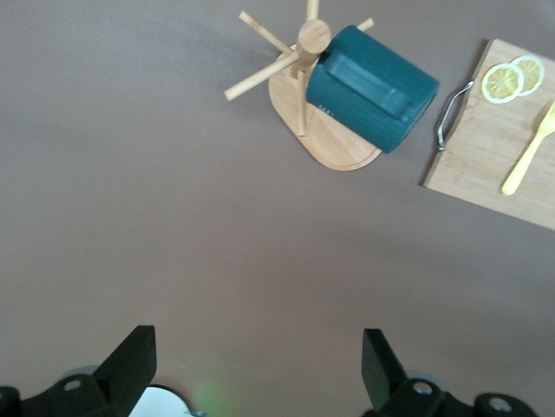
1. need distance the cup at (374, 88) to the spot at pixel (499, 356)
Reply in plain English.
approx 0.687 meters
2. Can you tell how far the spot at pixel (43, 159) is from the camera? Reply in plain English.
0.593 meters, roughly.
